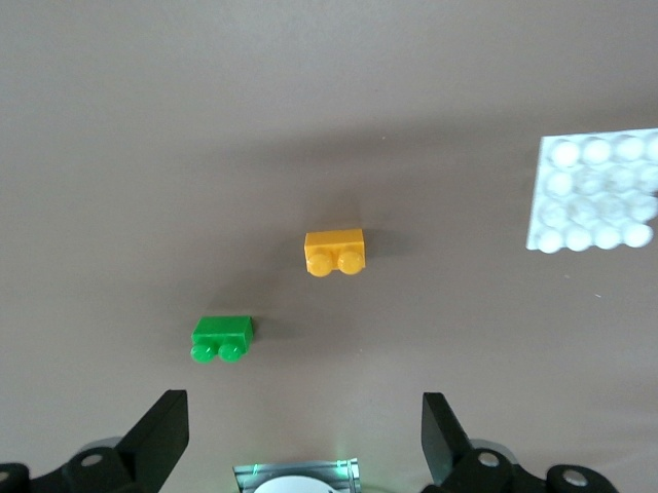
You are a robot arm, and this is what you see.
Q: How much should the hand move up or down, in its own frame, to line up with the yellow block?
A: 38 mm up.
Q: How far does the hand need to go straight ahead to be even with the green brick?
A: About 296 mm.
Q: would 100 mm of forward travel leave the gripper short of the yellow block
Write 1 for yes and 0 for no.
A: 1
Q: Estimate the left/right move needed to align the gripper with the green brick.
A: 117 mm to the left.
Q: how much to nudge the hand left or right for the yellow block
A: 13 mm to the right.
